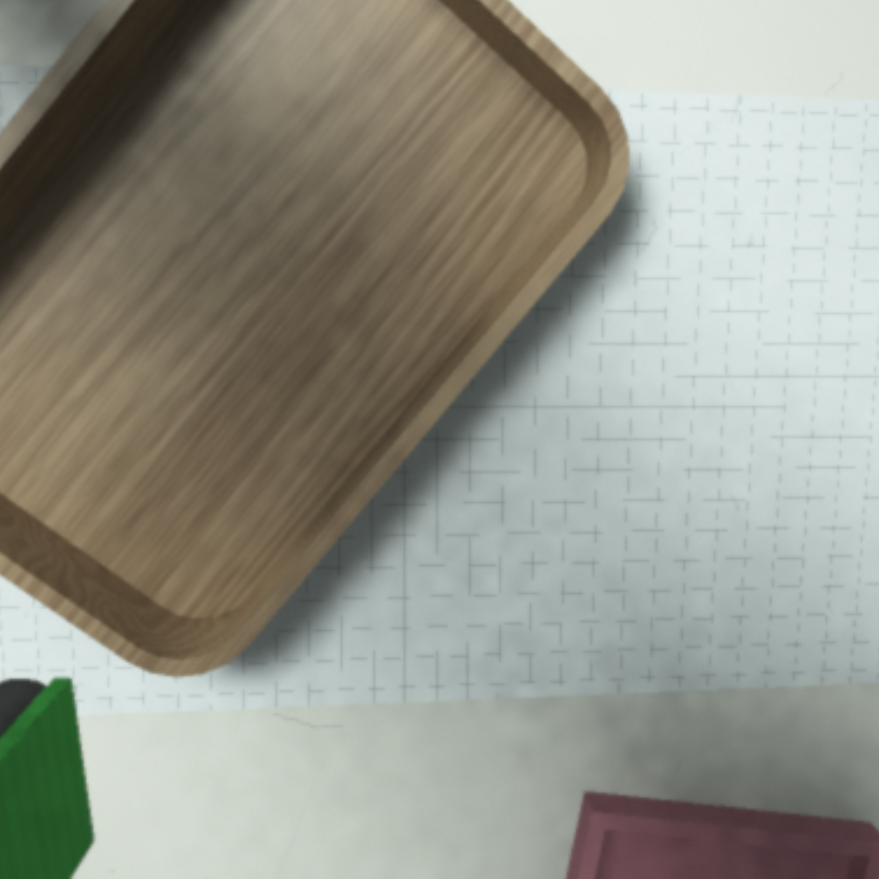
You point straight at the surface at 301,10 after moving 70 millimetres to the left and 92 millimetres up.
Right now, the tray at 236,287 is 250 millimetres from the gripper tips.
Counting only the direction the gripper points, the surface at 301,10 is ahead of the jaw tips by 245 millimetres.
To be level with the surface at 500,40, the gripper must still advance 237 millimetres.
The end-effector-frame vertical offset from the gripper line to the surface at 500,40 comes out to 82 millimetres up.
